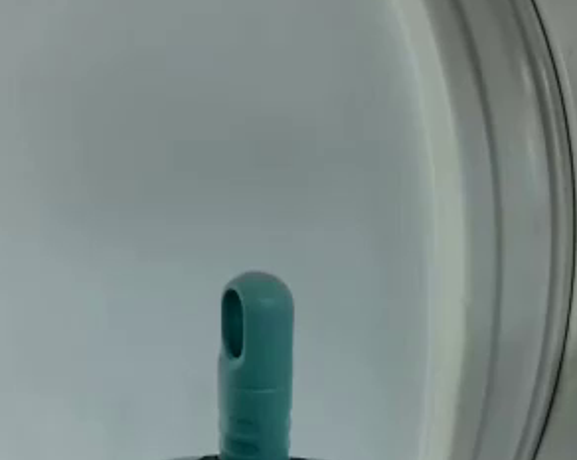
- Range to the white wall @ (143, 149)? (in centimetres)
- The camera is 20.5 cm from the white wall @ (143, 149).
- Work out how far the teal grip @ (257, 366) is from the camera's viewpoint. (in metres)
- 0.084 m or so.
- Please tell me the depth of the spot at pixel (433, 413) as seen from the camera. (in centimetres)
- The spot at pixel (433, 413) sits about 18.6 cm away.
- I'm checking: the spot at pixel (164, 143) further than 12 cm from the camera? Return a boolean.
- True
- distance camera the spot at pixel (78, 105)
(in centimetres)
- Close to 21.0 cm.
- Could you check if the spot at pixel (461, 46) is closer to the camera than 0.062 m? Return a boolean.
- False
